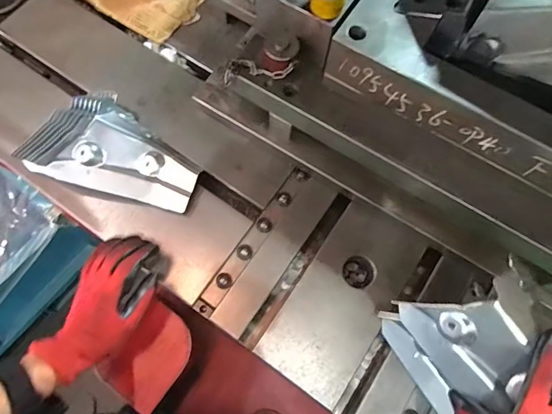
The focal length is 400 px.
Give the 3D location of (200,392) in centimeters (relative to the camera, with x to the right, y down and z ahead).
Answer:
(-11.3, 27.6, 60.2)

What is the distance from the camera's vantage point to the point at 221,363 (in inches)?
23.80

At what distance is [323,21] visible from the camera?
470 millimetres

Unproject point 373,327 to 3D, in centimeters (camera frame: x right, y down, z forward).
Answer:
(13.2, 16.5, 55.5)

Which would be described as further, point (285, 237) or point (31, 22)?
point (31, 22)

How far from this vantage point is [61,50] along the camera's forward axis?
685mm

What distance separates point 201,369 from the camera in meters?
0.602

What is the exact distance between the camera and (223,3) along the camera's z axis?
688mm

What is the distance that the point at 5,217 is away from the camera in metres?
1.201

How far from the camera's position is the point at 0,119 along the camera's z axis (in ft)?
2.321

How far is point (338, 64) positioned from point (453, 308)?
0.302m

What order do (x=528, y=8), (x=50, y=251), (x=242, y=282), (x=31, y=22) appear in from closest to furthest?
(x=528, y=8) → (x=242, y=282) → (x=31, y=22) → (x=50, y=251)

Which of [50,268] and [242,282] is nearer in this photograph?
[242,282]

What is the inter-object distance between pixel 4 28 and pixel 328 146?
61.8 cm

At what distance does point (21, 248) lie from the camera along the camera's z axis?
1144mm

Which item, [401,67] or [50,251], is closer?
[401,67]

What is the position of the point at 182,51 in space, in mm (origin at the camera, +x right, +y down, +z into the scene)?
(-165, -274, 693)

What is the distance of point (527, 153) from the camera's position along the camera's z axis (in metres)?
0.434

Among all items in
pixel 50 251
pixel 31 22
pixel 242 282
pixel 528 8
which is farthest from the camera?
pixel 50 251

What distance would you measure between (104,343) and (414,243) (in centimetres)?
42.6

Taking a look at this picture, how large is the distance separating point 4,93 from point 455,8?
72.5 centimetres

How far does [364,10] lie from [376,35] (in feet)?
0.128

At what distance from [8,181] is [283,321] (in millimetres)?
1125
